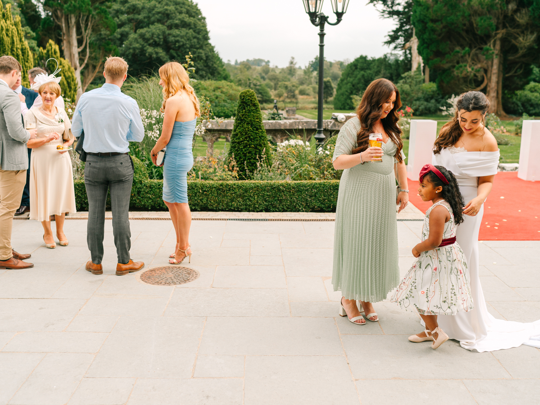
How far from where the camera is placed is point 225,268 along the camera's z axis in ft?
15.9

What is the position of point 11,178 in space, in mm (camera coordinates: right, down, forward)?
(-2562, -236, 4651)

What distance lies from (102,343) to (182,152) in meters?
2.08

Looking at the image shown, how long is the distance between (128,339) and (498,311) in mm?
2978

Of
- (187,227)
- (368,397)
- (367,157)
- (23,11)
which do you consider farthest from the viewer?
(23,11)

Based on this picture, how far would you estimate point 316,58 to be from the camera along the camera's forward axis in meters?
51.9

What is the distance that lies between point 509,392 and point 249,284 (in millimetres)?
2325

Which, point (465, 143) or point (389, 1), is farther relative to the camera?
point (389, 1)

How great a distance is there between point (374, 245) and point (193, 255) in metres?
2.39

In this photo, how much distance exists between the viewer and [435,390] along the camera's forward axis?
2823mm

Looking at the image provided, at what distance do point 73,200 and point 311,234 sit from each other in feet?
9.53

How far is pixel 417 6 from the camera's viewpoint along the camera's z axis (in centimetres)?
2592

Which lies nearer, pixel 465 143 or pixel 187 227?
pixel 465 143

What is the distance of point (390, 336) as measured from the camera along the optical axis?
3.53 metres

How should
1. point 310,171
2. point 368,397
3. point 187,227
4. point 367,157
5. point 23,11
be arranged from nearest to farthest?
point 368,397
point 367,157
point 187,227
point 310,171
point 23,11

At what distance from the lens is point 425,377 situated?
2982 millimetres

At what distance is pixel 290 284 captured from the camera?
4.50 m

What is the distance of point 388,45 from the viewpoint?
112 ft

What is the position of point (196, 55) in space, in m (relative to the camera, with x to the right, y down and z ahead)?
(-5.20, -10.49, 33.44)

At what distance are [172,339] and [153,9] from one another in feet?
113

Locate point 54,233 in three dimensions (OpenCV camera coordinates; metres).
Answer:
(-2.72, 0.39, 5.92)

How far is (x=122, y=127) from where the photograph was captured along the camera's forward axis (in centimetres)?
438

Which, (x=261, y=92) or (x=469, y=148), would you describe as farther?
(x=261, y=92)
